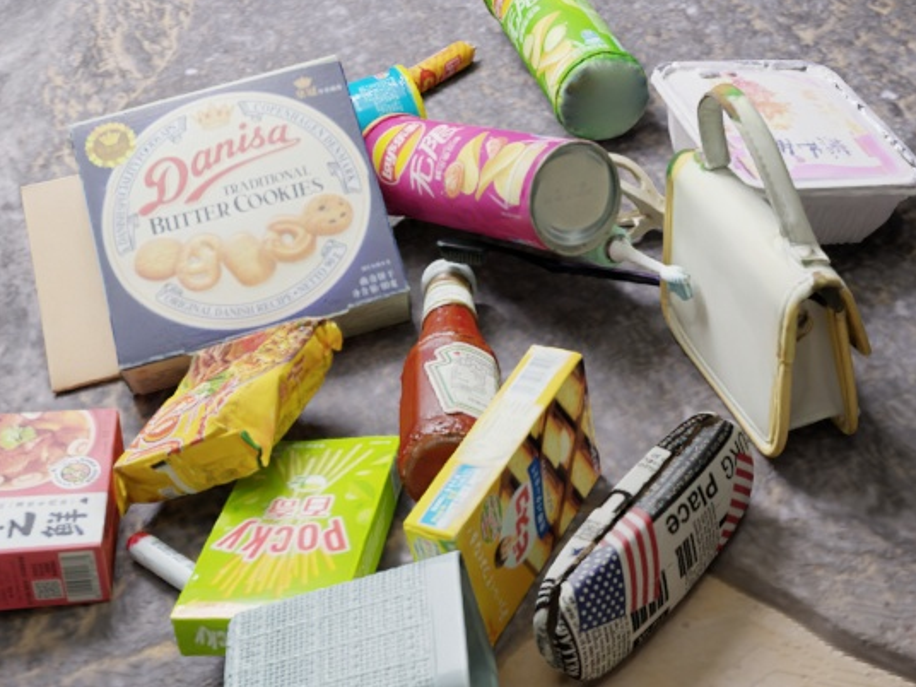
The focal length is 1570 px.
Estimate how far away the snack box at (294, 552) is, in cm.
81.3
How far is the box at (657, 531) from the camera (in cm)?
77.9
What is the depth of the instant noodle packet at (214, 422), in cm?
87.8
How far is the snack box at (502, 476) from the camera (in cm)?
79.5
